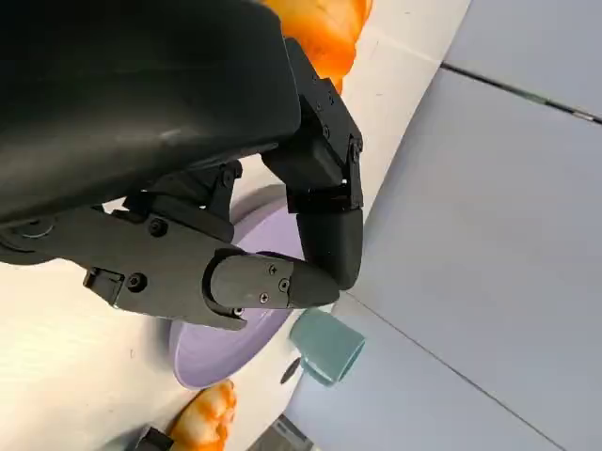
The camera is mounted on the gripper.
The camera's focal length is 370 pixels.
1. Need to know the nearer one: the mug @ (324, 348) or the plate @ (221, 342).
the plate
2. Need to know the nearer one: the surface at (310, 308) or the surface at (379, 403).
the surface at (310, 308)
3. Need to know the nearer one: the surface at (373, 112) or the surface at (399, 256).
the surface at (373, 112)
